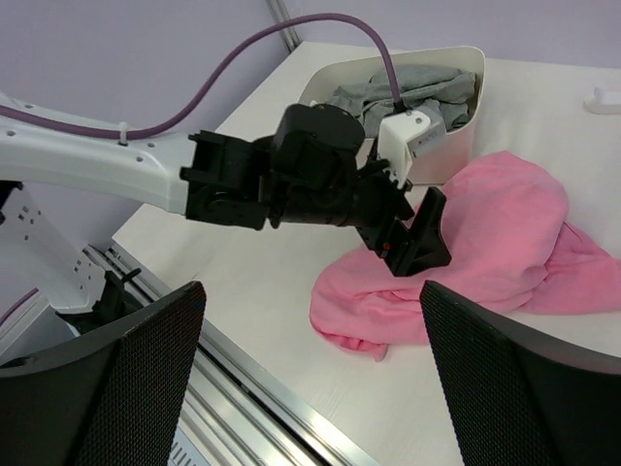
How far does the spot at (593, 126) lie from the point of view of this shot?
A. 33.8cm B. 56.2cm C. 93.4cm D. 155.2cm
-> B. 56.2cm
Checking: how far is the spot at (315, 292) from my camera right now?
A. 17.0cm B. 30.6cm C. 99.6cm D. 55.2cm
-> D. 55.2cm
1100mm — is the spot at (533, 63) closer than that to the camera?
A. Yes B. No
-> A. Yes
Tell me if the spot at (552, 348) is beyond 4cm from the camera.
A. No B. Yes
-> B. Yes
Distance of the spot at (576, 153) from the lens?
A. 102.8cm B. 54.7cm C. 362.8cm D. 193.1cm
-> B. 54.7cm
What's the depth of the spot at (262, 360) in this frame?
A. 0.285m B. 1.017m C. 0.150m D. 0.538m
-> D. 0.538m
